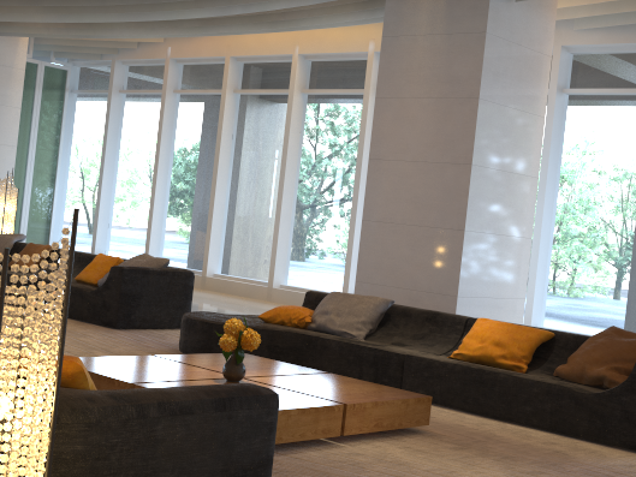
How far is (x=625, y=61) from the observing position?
11.9 meters

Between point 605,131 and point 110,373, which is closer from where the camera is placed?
point 110,373

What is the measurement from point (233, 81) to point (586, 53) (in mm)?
5714

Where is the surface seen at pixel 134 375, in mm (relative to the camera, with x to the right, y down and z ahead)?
(-1012, 754, 5878)

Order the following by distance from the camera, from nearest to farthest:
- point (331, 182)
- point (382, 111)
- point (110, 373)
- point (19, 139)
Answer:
point (110, 373) < point (382, 111) < point (331, 182) < point (19, 139)

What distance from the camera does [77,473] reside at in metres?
3.06

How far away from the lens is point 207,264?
15.9 meters

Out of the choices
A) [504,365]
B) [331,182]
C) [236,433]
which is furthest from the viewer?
[331,182]

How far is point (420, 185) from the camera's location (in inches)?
409

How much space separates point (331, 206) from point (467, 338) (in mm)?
7144

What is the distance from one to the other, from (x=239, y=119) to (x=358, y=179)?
272 centimetres

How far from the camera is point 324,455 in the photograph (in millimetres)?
5363

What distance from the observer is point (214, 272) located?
1600 centimetres

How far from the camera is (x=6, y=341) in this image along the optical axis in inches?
91.8

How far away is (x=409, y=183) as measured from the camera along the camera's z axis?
34.3 feet

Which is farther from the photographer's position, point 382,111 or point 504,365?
point 382,111

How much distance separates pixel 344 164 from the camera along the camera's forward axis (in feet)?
47.6

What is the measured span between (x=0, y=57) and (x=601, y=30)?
31.6 ft

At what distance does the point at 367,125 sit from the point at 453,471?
9.12 m

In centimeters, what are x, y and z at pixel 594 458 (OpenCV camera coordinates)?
(157, 125, 606)

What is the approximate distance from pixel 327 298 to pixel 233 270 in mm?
7290

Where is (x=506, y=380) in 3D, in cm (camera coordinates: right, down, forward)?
(123, 92, 694)

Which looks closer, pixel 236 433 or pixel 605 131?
pixel 236 433
